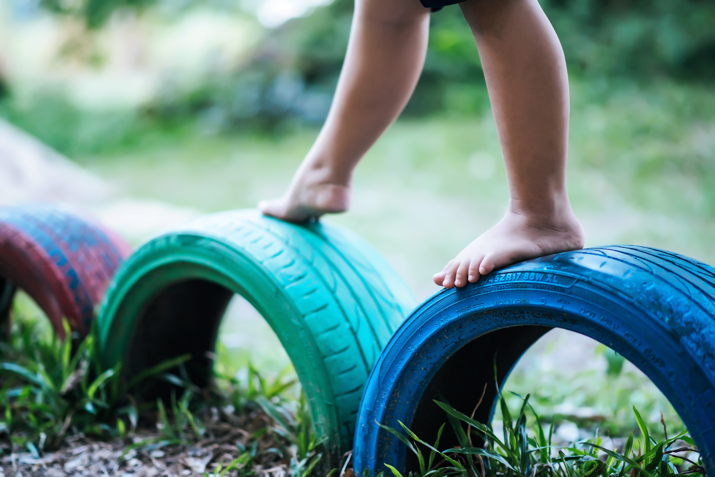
The camera is separated from the half-buried tire at pixel (281, 286) by 43.2 inches.
